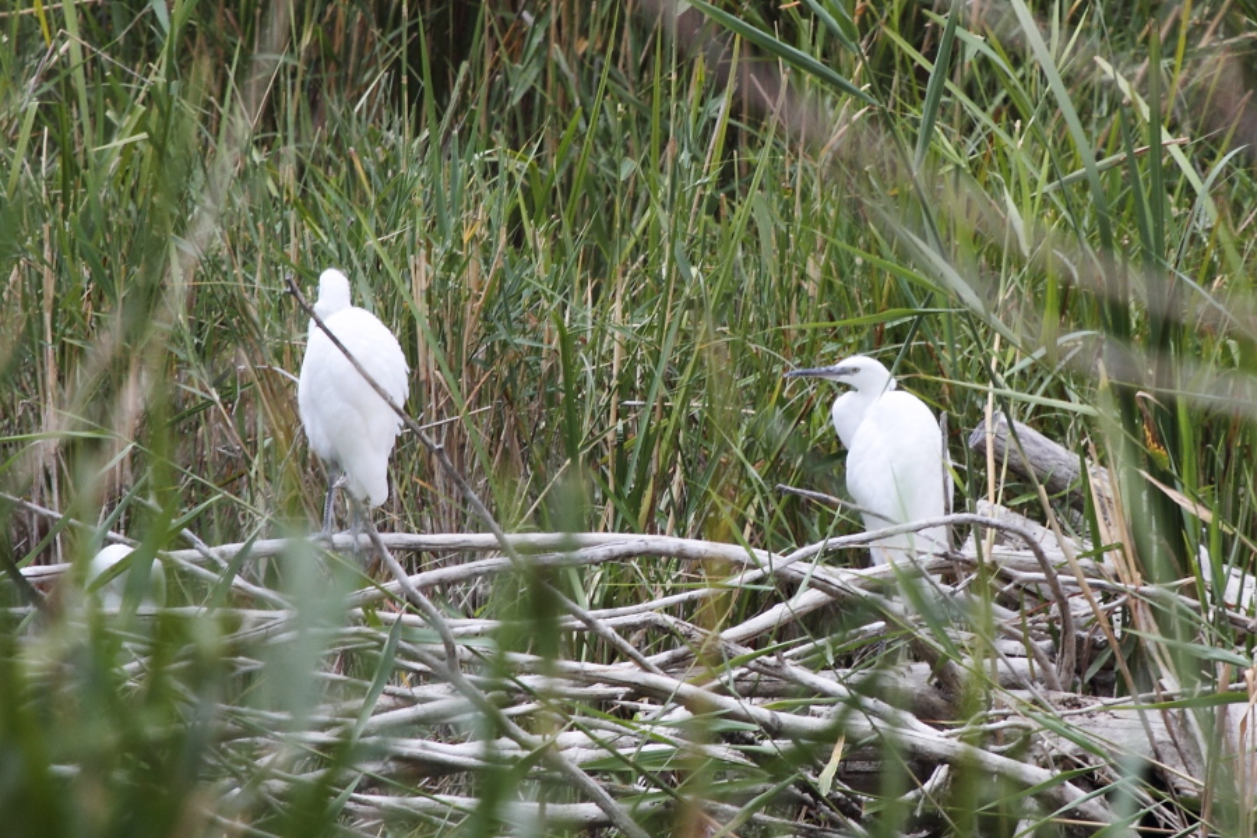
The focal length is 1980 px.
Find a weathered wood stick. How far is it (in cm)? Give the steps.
Position in the image: (1031, 457)
Edge pixels: (978, 425), (1081, 492)
Size in pixels = sqrt((1081 - 978)^2 + (492 - 425)^2) = 123 px
Actual size ≈ 14.7 cm
Distance = focal length * actual size / size in pixels = 1980 * 14.7 / 123 = 236.6 cm
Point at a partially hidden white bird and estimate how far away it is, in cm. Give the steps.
Position in the image: (351, 397)
Edge pixels: (328, 534), (340, 271)
Size in pixels = sqrt((340 - 328)^2 + (534 - 271)^2) = 263 px
Actual size ≈ 34.4 cm
Distance = focal length * actual size / size in pixels = 1980 * 34.4 / 263 = 259.0 cm
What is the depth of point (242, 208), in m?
2.786
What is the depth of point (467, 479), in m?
2.574
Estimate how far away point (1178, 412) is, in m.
1.978
